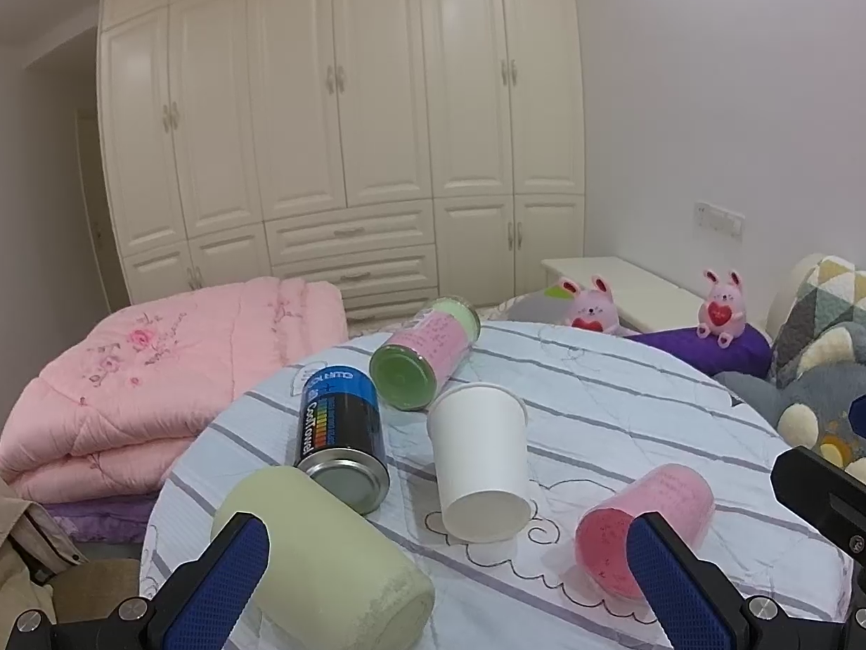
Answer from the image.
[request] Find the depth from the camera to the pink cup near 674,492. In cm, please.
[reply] 21.2 centimetres
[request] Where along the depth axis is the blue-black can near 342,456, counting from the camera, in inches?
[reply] 10.3 inches
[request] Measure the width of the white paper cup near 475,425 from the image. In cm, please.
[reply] 5.7 centimetres
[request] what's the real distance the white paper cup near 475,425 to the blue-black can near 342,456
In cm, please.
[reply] 8.5 centimetres
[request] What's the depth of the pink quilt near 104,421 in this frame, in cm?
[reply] 68.9 centimetres
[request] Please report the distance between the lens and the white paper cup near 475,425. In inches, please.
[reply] 10.7 inches
